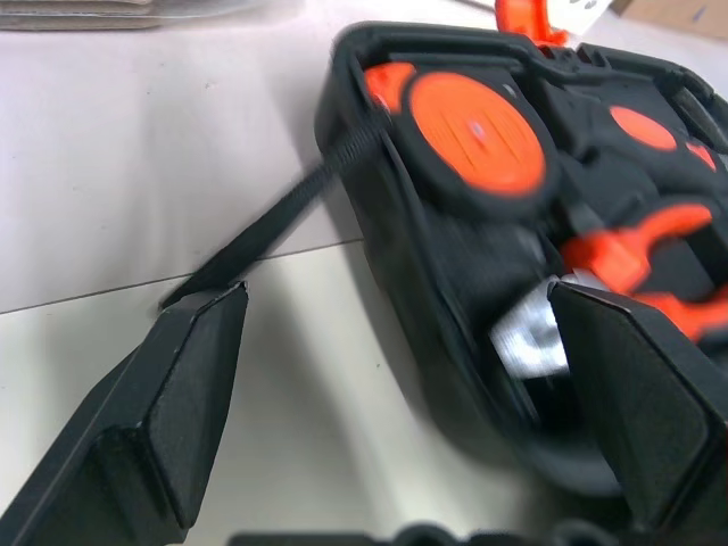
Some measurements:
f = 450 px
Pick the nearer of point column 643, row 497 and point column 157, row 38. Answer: point column 643, row 497
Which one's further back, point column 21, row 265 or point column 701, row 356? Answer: point column 21, row 265
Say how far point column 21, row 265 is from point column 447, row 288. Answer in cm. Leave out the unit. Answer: 10.4
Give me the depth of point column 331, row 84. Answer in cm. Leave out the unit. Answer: 13.6
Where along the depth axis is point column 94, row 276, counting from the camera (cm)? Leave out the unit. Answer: 11.1
